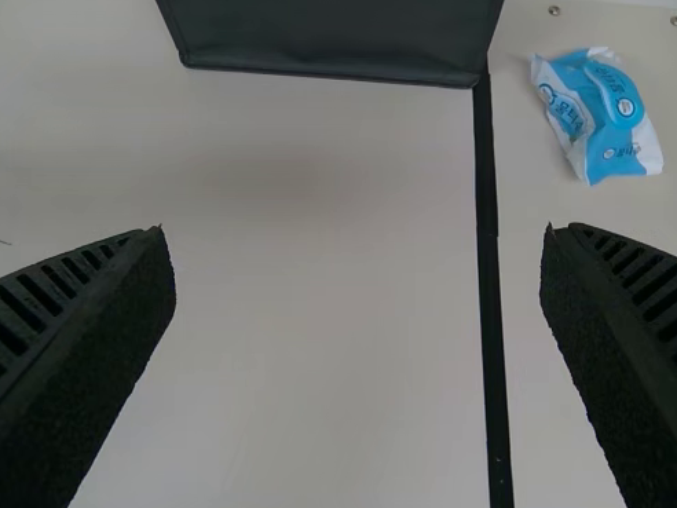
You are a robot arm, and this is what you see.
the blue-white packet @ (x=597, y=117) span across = 3.2in
